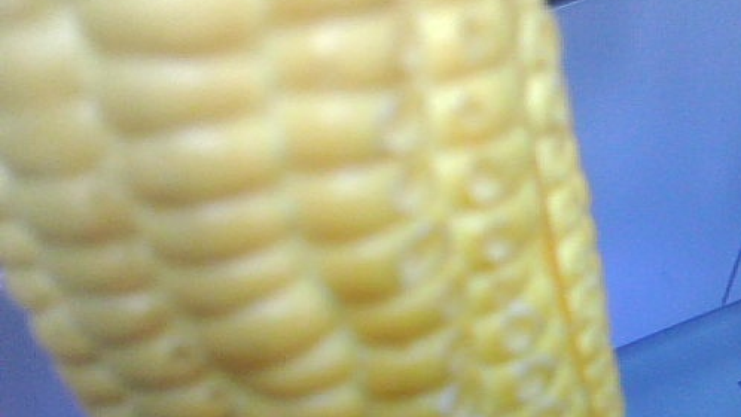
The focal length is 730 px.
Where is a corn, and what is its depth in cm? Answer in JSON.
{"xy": [299, 256], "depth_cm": 5.6}
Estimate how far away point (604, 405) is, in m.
0.077
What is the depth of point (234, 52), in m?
0.050
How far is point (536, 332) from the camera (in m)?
0.067
